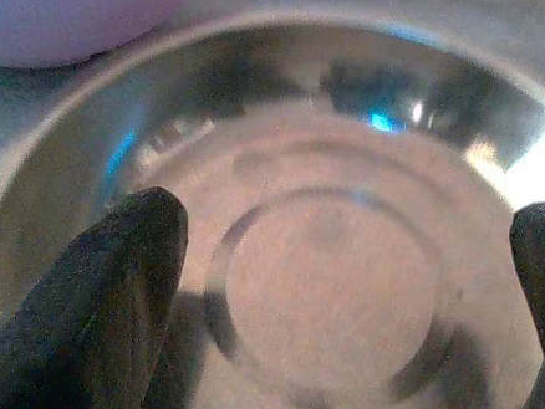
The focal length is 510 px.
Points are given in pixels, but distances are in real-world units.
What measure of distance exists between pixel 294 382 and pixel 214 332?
0.022 m

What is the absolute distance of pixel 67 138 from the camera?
0.128m

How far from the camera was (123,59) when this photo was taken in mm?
145

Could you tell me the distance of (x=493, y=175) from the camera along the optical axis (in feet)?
0.488

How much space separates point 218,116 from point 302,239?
0.049 meters

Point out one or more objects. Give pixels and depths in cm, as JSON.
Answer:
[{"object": "steel bowl", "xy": [321, 270], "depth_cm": 12.9}]

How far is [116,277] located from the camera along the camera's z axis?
0.231 feet

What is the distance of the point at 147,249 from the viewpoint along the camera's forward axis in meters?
0.082

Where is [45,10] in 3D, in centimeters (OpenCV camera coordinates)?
(-5.6, -4.8, 12.7)

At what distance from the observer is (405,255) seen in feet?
0.439

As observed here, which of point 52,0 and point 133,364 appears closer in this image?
point 133,364

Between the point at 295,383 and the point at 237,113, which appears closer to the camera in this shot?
the point at 295,383

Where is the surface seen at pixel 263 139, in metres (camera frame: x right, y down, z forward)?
(-0.003, -0.020, 0.153)

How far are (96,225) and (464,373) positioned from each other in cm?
8.4

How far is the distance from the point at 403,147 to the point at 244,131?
50mm

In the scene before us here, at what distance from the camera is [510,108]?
149mm

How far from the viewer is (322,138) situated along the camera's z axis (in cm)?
15.6

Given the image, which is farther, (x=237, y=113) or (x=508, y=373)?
(x=237, y=113)
